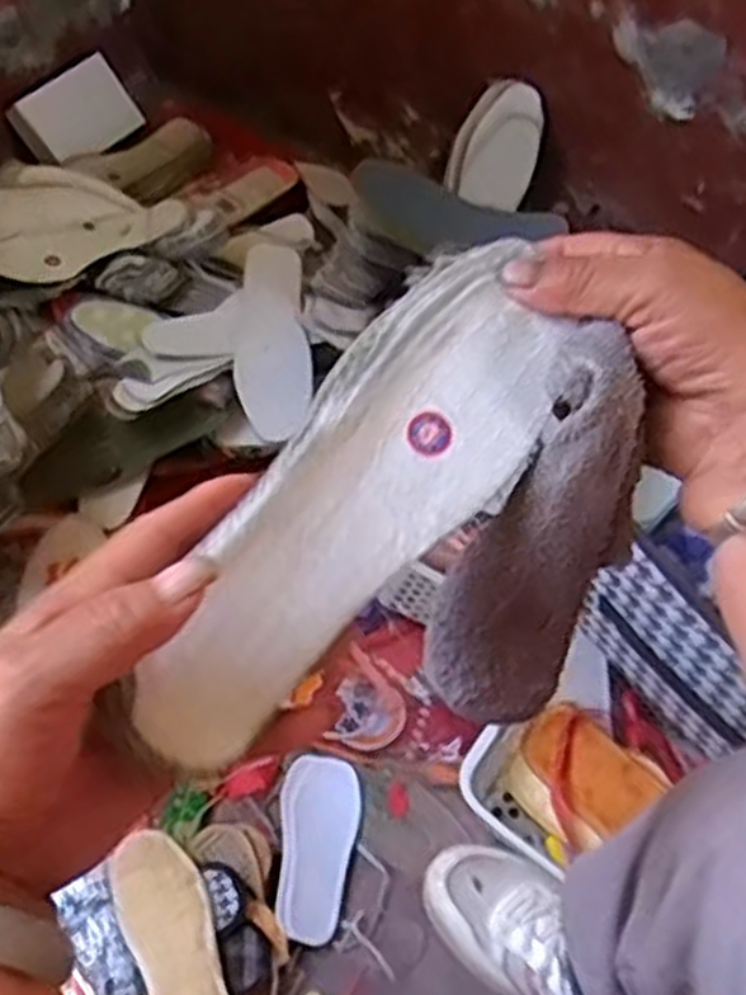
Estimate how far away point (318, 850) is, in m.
0.811
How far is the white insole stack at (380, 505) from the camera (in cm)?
35.2
